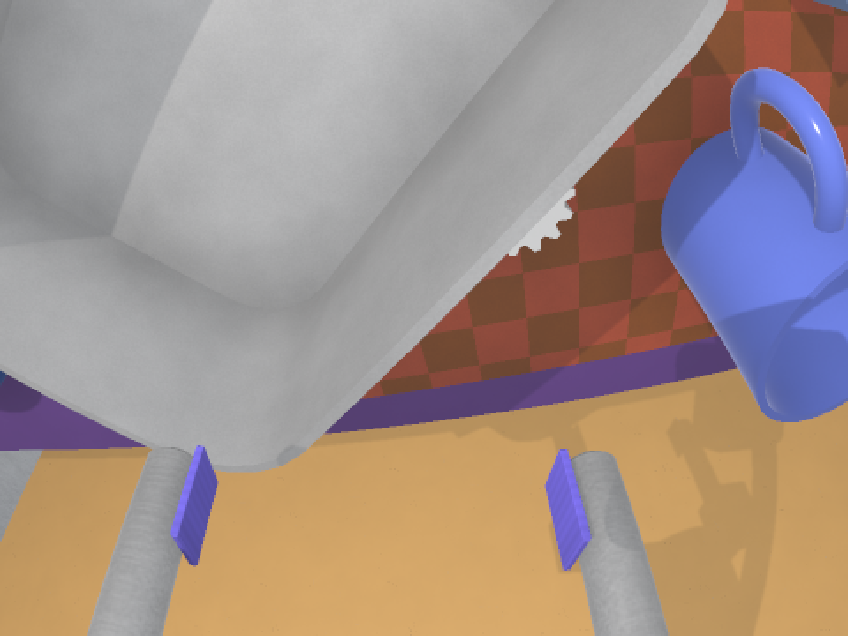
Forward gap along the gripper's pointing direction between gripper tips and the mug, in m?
0.032 m
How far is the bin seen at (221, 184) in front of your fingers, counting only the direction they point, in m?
0.098 m
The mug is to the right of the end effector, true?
Yep
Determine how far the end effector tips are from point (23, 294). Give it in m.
0.130 m
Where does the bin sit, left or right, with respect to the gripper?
Left
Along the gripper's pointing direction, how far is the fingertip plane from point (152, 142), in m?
0.098 m
